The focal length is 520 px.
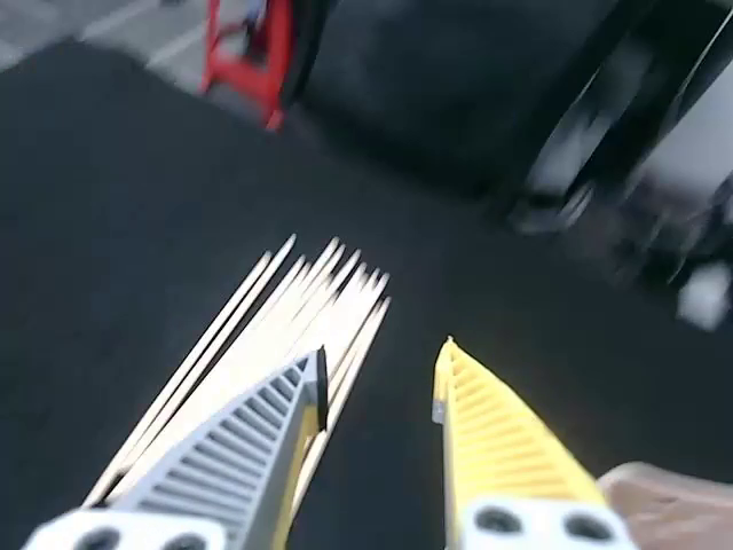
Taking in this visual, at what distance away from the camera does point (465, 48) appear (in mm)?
656

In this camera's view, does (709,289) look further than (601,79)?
Yes

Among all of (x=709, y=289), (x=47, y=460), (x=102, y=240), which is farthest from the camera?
(x=709, y=289)

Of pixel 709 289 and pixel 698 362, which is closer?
pixel 698 362

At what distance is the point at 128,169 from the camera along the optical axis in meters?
0.413

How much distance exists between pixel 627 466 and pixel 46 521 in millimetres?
348

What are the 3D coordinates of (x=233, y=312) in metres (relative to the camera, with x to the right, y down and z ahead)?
(-0.083, 0.031, 0.358)

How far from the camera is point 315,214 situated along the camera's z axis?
42.2 cm

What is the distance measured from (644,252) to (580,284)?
3.731 feet

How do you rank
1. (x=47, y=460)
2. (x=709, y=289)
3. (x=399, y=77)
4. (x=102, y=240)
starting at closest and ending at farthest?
(x=47, y=460)
(x=102, y=240)
(x=399, y=77)
(x=709, y=289)

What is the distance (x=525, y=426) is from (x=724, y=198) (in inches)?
63.21

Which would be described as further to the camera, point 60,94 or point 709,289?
point 709,289

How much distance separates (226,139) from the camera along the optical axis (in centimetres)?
45.3

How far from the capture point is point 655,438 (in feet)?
1.177

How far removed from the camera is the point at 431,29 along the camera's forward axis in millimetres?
657

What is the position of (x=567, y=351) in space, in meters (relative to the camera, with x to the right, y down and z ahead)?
(0.159, 0.062, 0.388)

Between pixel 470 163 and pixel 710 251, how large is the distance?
0.899 meters

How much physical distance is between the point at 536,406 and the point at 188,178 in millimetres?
314

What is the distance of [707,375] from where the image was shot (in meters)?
0.398

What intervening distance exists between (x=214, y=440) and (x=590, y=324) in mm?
376

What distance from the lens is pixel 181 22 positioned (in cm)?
181.7

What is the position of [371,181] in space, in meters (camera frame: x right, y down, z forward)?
(0.016, -0.076, 0.456)

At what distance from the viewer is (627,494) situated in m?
0.185
